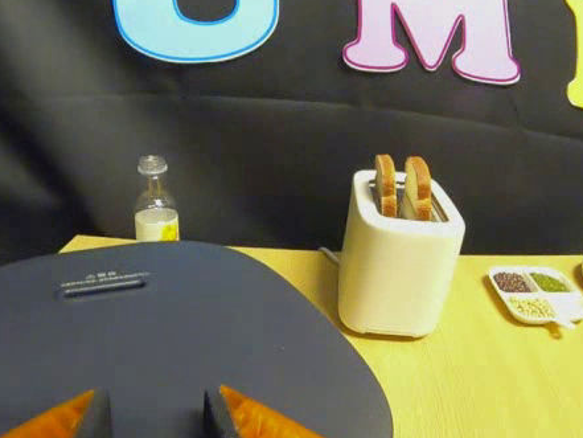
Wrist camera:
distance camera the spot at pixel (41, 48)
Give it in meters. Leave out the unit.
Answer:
0.625
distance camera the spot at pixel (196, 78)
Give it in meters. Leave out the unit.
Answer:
0.681
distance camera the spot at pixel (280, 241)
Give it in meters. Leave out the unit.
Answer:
0.810
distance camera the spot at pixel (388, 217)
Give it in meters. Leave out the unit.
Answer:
0.466
